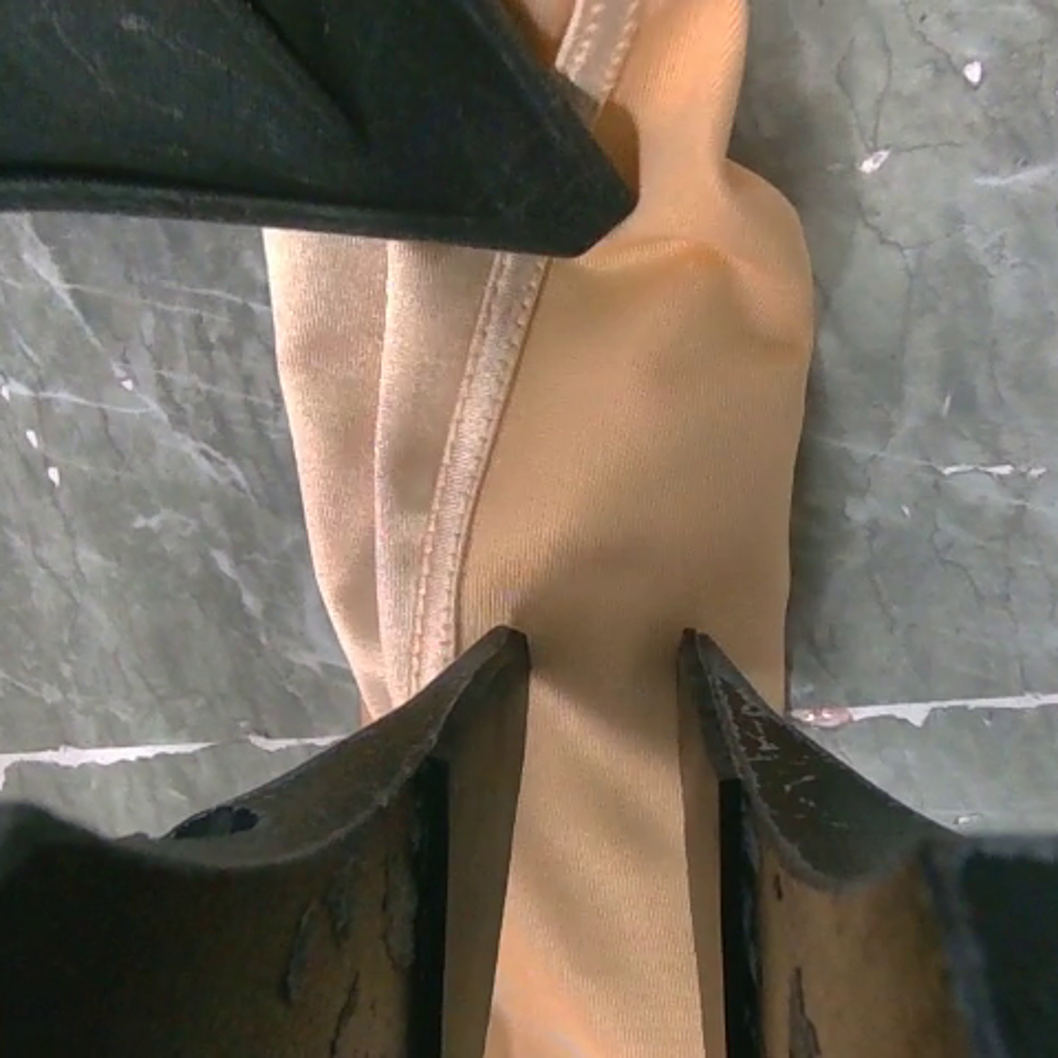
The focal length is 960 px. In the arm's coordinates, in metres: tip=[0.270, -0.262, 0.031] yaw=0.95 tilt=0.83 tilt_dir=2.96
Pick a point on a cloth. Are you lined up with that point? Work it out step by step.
Cloth: pixel (547, 406)
Going straight down, the gripper lands at: (610, 641)
Gap right in the picture: about -0.008 m
Gap up in the picture: about 0.037 m
Picture right, in the arm's axes = (cos(yaw), sin(yaw)) = (cos(0.95), sin(0.95)) = (0.582, 0.813)
Picture up, in the arm's axes = (-sin(yaw), cos(yaw)) = (-0.813, 0.582)
Move = gap right * picture right + gap up * picture up = -0.008 * (0.582, 0.813) + 0.037 * (-0.813, 0.582) = (-0.035, 0.015) m
New position = tip + move = (0.270, -0.262) + (-0.035, 0.015) = (0.235, -0.247) m
Distance to move = sqrt((-0.035)^2 + 0.015^2) = 0.038 m
Lined up (within 0.02 m)? 0.038 >= 0.02, so no
